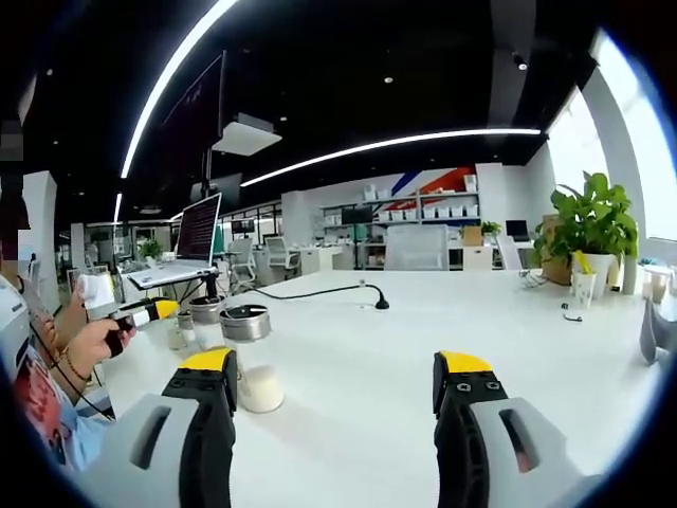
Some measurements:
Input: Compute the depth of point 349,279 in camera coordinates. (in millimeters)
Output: The depth is 987 mm.
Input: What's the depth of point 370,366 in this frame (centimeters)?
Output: The depth is 29.9 cm.
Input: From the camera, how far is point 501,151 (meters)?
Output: Its depth is about 3.621 m.
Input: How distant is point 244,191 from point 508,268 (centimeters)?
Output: About 603.9 cm.
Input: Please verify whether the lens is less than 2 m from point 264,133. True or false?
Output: false
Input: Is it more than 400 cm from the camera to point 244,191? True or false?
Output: true
